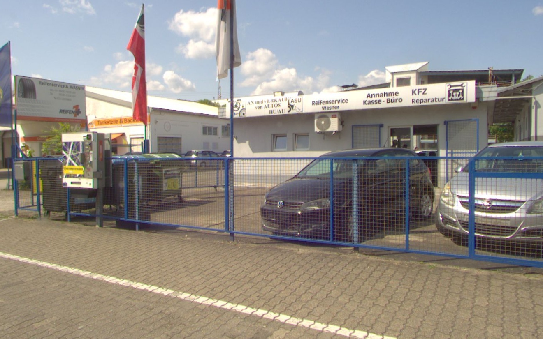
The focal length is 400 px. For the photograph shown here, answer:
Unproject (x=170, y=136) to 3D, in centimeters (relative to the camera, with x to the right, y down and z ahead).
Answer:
(-797, -251, 3136)

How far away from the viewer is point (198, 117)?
113 ft

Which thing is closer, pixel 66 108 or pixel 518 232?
pixel 518 232

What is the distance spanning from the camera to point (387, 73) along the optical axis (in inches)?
3072

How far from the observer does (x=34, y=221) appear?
27.5 ft

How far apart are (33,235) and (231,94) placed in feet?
13.9

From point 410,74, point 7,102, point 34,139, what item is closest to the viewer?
point 7,102

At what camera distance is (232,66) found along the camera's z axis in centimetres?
622

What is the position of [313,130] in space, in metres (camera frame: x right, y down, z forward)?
(1.60, -1.45, 15.63)

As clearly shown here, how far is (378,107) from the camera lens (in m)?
13.7

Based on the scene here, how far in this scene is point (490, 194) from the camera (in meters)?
5.52

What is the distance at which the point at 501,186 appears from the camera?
5471mm

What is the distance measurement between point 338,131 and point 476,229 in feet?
33.1

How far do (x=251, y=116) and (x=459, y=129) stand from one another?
7.40 meters

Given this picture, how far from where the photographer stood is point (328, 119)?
14.8m

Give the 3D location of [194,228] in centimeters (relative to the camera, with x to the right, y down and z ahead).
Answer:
(-151, 111, 787)

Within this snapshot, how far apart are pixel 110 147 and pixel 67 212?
2160 mm

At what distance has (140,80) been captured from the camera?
12624mm

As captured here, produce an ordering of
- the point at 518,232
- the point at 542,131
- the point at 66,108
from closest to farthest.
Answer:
the point at 518,232 → the point at 66,108 → the point at 542,131

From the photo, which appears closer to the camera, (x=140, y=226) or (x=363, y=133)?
(x=140, y=226)

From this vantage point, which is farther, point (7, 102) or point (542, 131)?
point (542, 131)

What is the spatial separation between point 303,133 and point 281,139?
110 cm

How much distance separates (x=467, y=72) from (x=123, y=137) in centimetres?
6146
